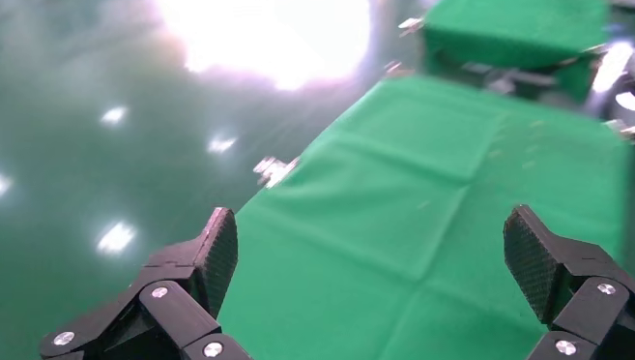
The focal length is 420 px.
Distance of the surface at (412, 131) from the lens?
~883 mm
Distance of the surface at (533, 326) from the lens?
~555 mm
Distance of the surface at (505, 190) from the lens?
~752 mm
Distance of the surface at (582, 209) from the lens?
~705 mm
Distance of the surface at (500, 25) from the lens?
~1331 mm
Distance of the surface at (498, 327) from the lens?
~553 mm
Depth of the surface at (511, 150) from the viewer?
~842 mm
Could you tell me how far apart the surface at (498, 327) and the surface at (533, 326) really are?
~51 mm
